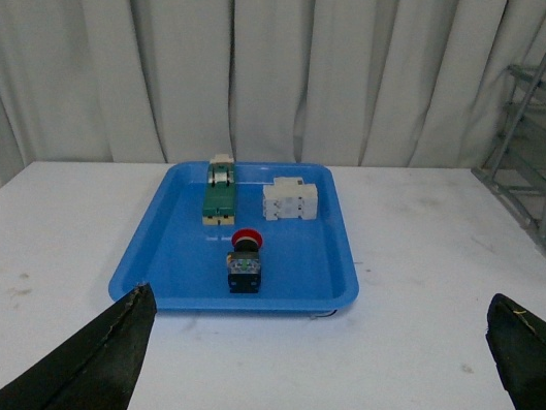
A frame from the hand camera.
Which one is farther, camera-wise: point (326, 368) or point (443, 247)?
point (443, 247)
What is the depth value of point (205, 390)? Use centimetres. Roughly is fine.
37 centimeters
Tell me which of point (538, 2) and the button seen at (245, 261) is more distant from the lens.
point (538, 2)
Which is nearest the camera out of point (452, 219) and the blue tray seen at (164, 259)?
the blue tray seen at (164, 259)
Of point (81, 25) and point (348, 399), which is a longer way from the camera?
point (81, 25)
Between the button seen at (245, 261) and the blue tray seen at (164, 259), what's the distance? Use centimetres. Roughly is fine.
12 centimeters
